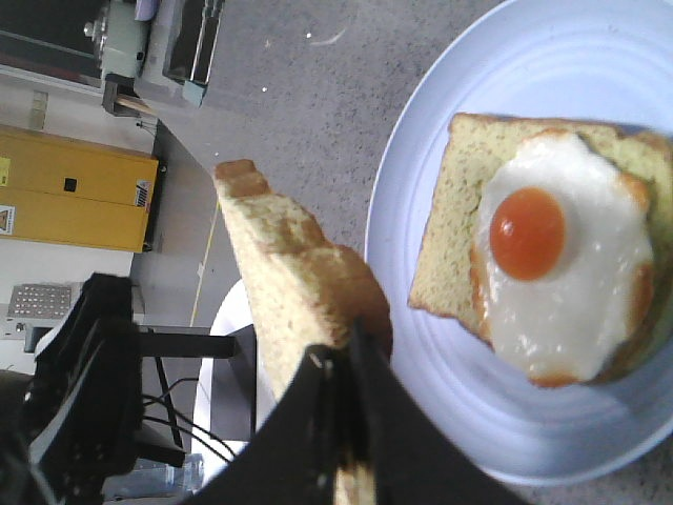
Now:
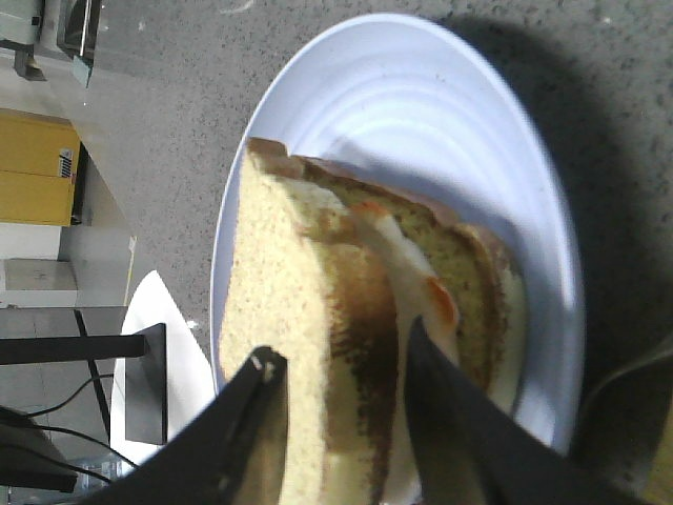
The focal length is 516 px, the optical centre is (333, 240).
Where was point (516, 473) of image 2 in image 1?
on the gripper
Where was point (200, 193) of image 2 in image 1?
[335, 174]
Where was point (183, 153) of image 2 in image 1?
[316, 143]
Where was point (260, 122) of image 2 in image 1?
[423, 91]
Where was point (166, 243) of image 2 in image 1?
hidden
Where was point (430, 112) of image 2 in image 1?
[598, 60]
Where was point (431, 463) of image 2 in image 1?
on the gripper
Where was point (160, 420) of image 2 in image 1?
[248, 415]
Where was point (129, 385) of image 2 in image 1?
[217, 386]
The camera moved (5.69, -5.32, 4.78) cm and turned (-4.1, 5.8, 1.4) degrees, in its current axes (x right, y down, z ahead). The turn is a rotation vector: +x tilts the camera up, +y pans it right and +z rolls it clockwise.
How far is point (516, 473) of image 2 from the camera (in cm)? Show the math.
In image 1: it moves with the camera, so can't triangulate
Depth ≈ 6.6 cm
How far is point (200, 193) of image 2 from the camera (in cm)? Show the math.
In image 1: (335, 174)
Lens distortion: small
Corrected for the turn = (335, 174) rotated by (4.1, -5.8, -1.4) degrees = (280, 136)
Parallax in x = 280 - 200 = 80 px
Pixels from centre = 280 - 333 = -53 px
Depth = (focal length * move right - pixels from centre * move ahead) / parallax = (516 * 5.69 - (-53) * 4.78) / 80 = (2936.04 - (-253.34)) / 80 = 3189.38 / 80 = 39.9 cm
